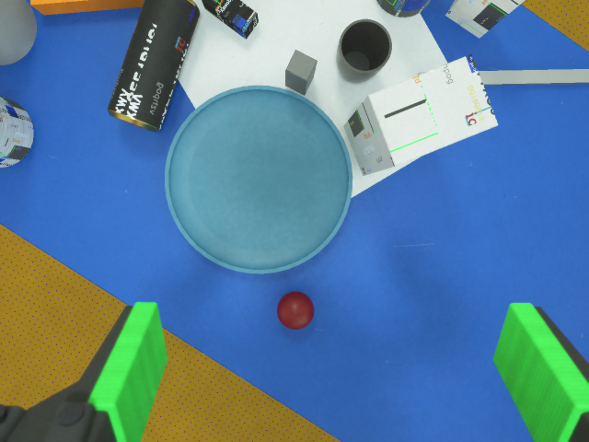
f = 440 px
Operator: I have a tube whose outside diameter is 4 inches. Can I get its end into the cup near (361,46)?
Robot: no
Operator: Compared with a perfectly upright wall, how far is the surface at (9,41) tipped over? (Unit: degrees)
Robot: 1
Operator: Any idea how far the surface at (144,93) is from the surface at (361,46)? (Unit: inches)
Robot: 9
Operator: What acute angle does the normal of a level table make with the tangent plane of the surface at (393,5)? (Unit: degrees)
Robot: 0
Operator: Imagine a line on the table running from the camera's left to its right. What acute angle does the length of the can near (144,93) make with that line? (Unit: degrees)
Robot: 70
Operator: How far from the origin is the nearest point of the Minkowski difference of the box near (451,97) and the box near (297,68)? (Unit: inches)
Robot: 2
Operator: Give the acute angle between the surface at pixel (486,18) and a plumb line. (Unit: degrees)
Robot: 0
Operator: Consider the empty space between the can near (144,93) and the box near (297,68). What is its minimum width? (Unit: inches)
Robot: 4
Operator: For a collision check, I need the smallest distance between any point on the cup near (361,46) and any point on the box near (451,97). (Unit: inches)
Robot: 1
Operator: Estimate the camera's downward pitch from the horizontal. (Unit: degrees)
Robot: 87
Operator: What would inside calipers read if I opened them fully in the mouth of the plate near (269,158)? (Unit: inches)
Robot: 7
